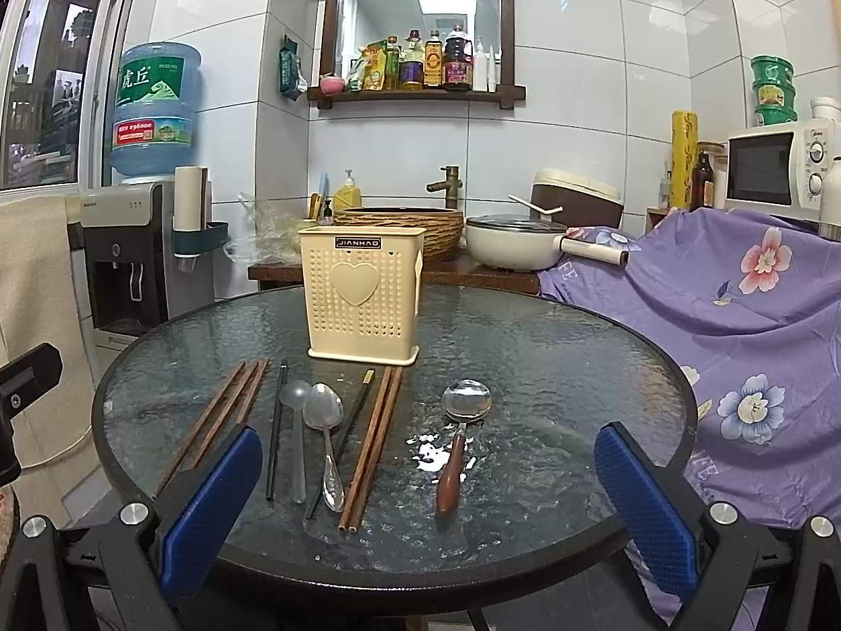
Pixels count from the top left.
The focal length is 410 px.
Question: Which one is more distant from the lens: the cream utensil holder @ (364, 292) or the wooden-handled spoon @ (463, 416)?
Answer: cream utensil holder

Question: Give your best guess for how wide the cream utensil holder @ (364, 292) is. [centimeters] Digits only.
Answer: 13.5

